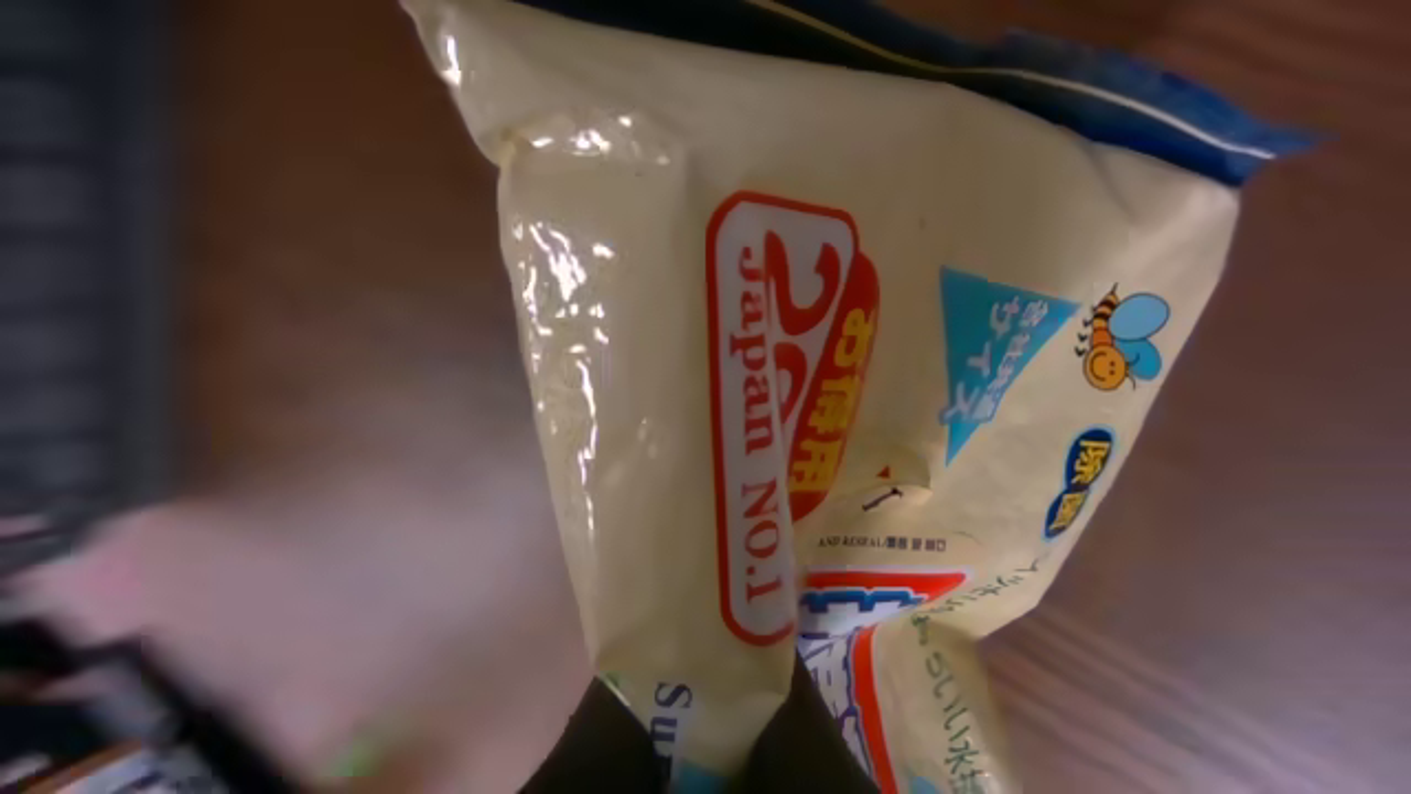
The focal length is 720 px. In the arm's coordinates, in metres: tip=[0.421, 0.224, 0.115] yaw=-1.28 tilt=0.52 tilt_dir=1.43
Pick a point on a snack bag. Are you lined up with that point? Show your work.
Snack bag: at (885, 420)
Spot straight below the gripper: (791, 556)
Error right in the picture: about 0.013 m
Error up in the picture: about 0.024 m
Picture right, in the arm's axes = (cos(yaw), sin(yaw)) = (cos(-1.28), sin(-1.28)) = (0.287, -0.958)
Picture up, in the arm's axes = (-sin(yaw), cos(yaw)) = (0.958, 0.287)
Move = error right * picture right + error up * picture up = 0.013 * (0.287, -0.958) + 0.024 * (0.958, 0.287) = (0.027, -0.006) m
Goal = tip + move = (0.421, 0.224) + (0.027, -0.006) = (0.448, 0.218) m
Length of the move = sqrt(0.027^2 + (-0.006)^2) = 0.028 m
Lined up (within 0.02 m)? 0.028 >= 0.02, so no
